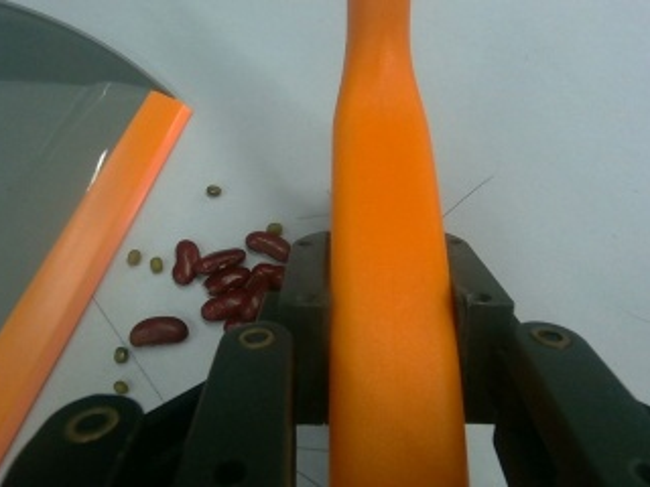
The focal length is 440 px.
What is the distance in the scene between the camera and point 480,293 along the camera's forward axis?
3.09 inches

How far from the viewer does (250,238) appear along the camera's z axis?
0.507 feet

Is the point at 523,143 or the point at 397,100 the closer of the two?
the point at 397,100

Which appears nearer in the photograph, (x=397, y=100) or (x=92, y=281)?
(x=397, y=100)

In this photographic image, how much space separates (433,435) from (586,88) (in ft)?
0.63

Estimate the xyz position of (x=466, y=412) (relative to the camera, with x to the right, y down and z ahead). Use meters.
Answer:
(0.026, 0.031, 0.079)

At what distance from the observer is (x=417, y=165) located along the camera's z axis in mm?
98

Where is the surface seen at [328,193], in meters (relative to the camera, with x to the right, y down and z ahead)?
(0.001, -0.019, 0.167)

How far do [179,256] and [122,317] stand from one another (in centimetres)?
2.6

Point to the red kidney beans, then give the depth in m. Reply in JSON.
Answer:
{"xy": [216, 276], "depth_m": 0.148}

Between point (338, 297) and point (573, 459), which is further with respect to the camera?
point (338, 297)

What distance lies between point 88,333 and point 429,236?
0.377 feet

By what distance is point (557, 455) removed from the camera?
52 mm

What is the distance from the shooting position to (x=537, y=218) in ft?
0.55

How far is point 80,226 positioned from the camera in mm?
154

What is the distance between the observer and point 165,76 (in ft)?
0.62

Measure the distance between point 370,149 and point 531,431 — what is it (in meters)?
0.07

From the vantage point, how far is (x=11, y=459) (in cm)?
12.8
